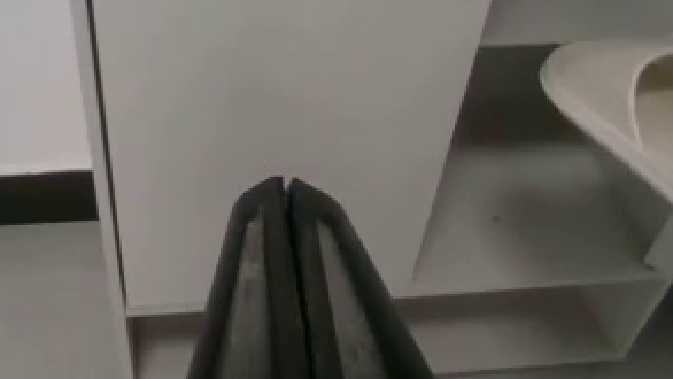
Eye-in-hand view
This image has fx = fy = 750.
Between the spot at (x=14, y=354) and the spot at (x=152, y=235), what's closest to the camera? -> The spot at (x=152, y=235).
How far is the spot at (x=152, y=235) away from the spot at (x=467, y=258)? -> 287 millimetres.
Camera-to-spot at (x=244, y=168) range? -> 480 millimetres.
